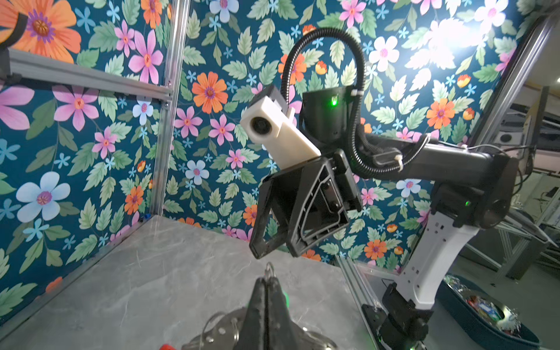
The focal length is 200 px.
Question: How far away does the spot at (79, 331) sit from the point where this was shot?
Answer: About 0.342 meters.

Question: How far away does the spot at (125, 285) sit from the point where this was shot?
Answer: About 0.440 meters.

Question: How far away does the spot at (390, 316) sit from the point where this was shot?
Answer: About 0.476 meters.

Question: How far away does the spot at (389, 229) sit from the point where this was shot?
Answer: About 0.759 meters.

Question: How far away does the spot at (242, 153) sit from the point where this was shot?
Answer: About 0.701 meters.

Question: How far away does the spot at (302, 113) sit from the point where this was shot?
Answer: About 0.270 meters.

